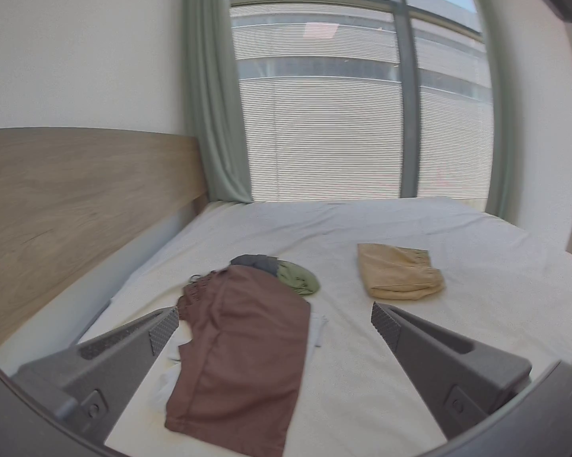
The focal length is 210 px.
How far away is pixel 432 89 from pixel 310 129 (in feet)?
3.689

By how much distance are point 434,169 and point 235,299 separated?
1.867 metres

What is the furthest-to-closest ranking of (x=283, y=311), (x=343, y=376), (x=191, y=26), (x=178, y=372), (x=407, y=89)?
(x=407, y=89)
(x=191, y=26)
(x=283, y=311)
(x=343, y=376)
(x=178, y=372)

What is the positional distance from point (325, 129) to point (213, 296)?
1409mm

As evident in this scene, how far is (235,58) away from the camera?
1076 mm

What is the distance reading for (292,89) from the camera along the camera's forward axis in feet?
4.292

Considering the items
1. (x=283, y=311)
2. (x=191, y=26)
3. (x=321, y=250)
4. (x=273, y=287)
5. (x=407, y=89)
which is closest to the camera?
(x=283, y=311)

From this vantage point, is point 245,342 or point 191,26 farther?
point 191,26

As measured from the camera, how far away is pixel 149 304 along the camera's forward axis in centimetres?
45.5

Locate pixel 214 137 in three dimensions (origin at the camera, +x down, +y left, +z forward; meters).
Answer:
(-0.593, 0.467, 1.221)

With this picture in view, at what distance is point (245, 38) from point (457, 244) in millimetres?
1860

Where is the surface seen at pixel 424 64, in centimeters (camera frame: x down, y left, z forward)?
(-131.3, -118.6, 119.9)

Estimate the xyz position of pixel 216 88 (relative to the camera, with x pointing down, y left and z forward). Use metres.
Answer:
(-0.892, 0.440, 1.090)

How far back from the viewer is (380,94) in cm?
136.9

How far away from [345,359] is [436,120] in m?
1.893

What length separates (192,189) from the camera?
3.786ft

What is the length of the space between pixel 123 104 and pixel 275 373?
3.196ft

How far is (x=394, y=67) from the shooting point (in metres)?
1.289

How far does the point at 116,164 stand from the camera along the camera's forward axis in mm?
534

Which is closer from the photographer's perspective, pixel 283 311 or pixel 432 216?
pixel 283 311

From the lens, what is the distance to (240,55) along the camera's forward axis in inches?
46.71

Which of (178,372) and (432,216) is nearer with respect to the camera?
(178,372)

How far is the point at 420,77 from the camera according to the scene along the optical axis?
4.058 feet
